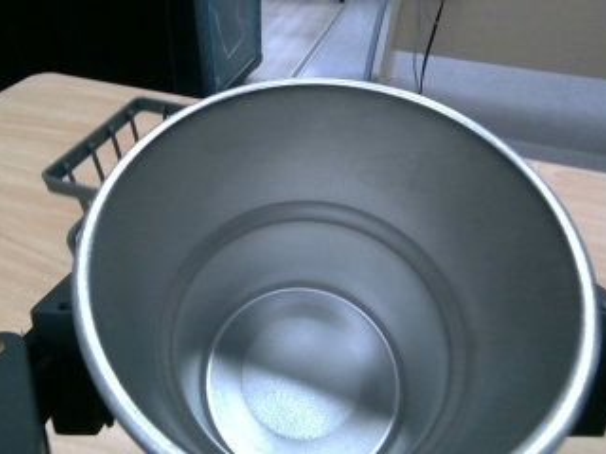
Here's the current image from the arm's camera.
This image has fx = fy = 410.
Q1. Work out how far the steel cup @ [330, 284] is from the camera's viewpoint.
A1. About 11.0 centimetres

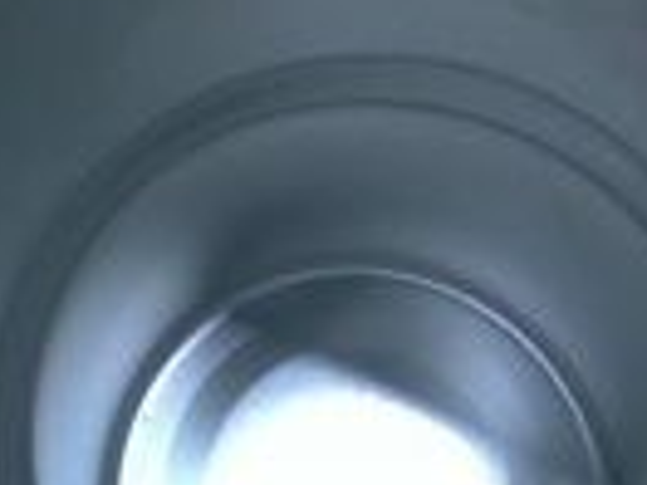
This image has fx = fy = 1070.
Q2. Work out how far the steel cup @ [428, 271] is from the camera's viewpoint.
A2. About 11.1 centimetres

